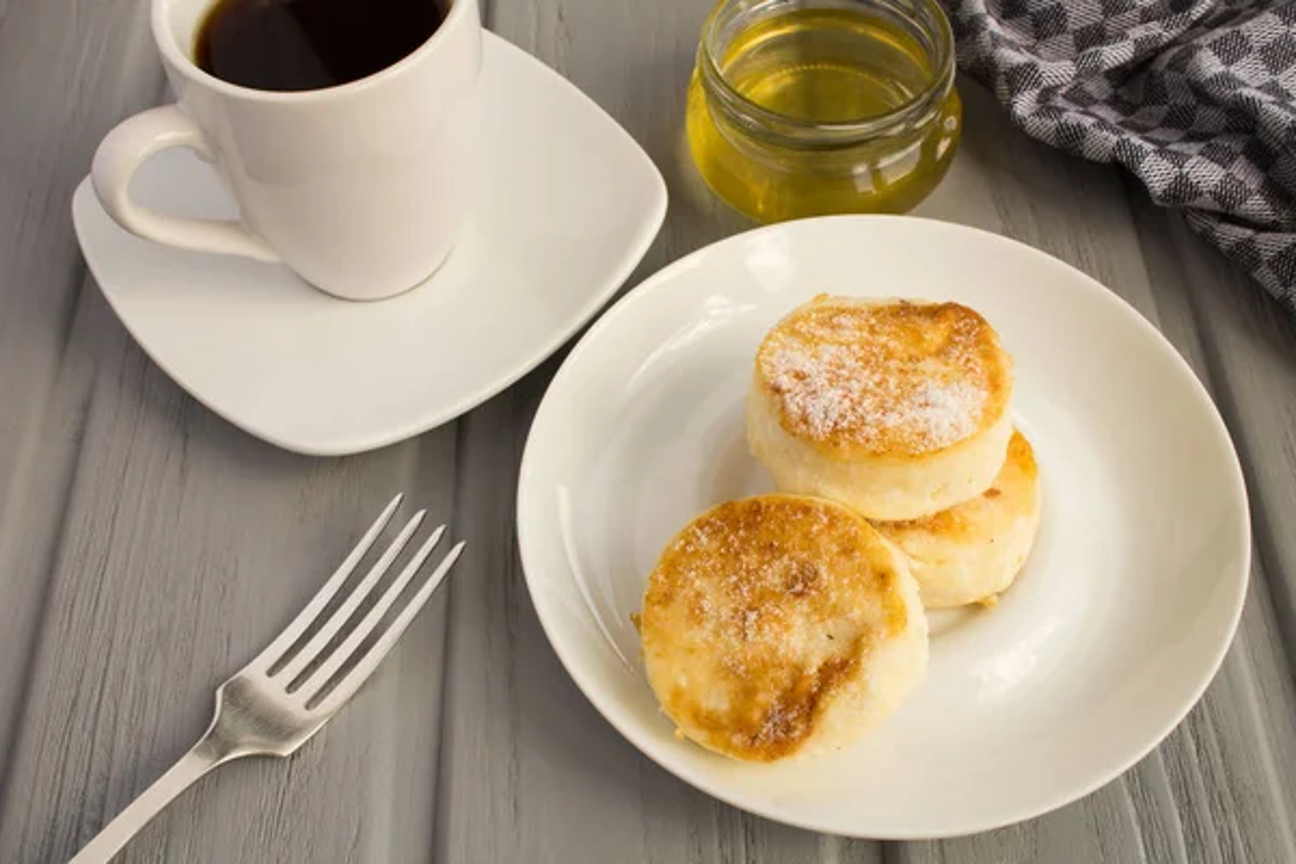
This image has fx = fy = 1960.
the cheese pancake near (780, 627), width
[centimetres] 6.9 cm
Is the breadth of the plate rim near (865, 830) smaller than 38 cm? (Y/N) Y
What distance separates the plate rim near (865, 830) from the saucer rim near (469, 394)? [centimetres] 16.8 cm
